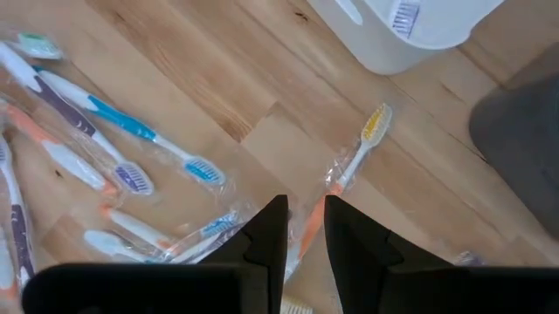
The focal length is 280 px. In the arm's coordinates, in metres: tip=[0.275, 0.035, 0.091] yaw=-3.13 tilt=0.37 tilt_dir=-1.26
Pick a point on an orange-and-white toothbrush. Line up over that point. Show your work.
Orange-and-white toothbrush: pixel (66, 158)
Going straight down, the gripper lands at: (310, 182)
Offset right in the image ≈ -0.194 m
Offset up in the image ≈ 0.018 m
Image right, in the arm's axes = (cos(yaw), sin(yaw)) = (cos(-3.13), sin(-3.13)) = (-1.000, -0.012)
Image up, in the arm's axes = (-sin(yaw), cos(yaw)) = (0.012, -1.000)
Move = offset right × image right + offset up × image up = -0.194 × (-1.000, -0.012) + 0.018 × (0.012, -1.000) = (0.194, -0.016) m
Target = tip + move = (0.275, 0.035) + (0.194, -0.016) = (0.469, 0.019) m
Distance to move = √(0.194² + (-0.016)²) = 0.195 m
Lined up to begin with (within 0.02 m)? 0.195 ≥ 0.02, so no
